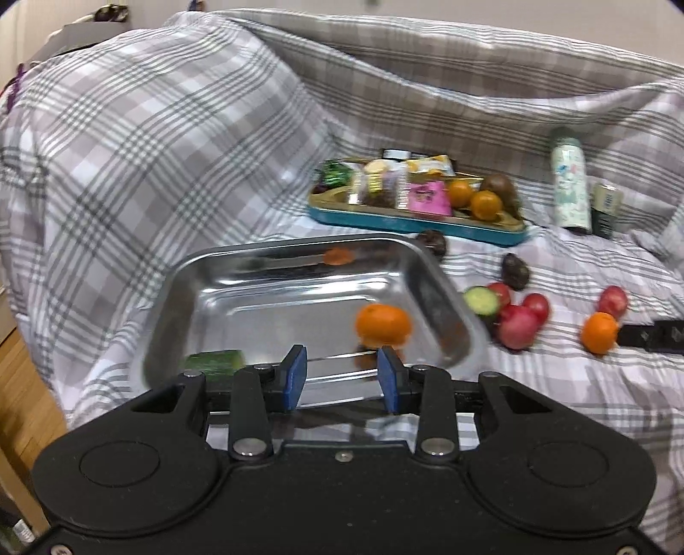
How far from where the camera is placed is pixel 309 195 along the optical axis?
1.395ft

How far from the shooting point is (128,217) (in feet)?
0.88

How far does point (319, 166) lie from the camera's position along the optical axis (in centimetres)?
52.2

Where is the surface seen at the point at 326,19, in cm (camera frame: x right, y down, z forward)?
(-3.1, -44.2, 40.9)

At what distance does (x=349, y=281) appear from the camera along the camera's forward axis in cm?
31.4

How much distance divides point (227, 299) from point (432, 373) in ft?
0.79

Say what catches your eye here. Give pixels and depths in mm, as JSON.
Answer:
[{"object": "steel tray", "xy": [274, 273], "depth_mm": 309}]

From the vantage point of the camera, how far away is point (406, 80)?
458mm

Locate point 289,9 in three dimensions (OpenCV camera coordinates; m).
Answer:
(-0.108, -0.525, 0.448)

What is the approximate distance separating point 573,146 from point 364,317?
1.648 ft

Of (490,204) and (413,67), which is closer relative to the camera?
(490,204)

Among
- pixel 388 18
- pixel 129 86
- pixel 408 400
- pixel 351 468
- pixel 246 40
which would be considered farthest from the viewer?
pixel 246 40

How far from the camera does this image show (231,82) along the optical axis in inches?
14.98

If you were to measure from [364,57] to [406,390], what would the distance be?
1.929ft

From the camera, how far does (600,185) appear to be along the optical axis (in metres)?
0.41

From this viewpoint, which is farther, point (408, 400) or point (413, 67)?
point (413, 67)

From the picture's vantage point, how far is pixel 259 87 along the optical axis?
41.7 cm

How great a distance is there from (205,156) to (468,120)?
0.43m
